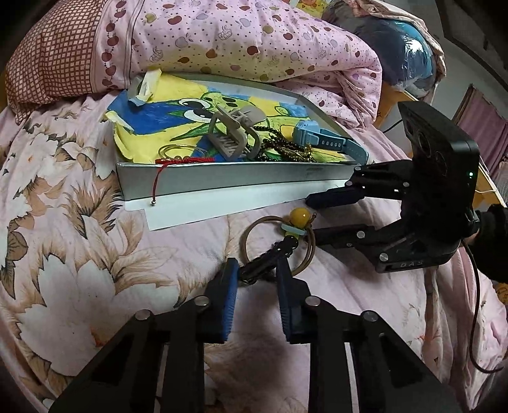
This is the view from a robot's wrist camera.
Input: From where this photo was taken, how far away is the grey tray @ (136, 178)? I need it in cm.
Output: It's 11.7 cm away.
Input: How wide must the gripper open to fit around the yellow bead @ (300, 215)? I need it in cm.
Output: My estimate is 1.6 cm.
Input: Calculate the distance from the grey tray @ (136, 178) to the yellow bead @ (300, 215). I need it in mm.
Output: My estimate is 129 mm.
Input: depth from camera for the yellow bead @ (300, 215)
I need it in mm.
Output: 157 mm, roughly.
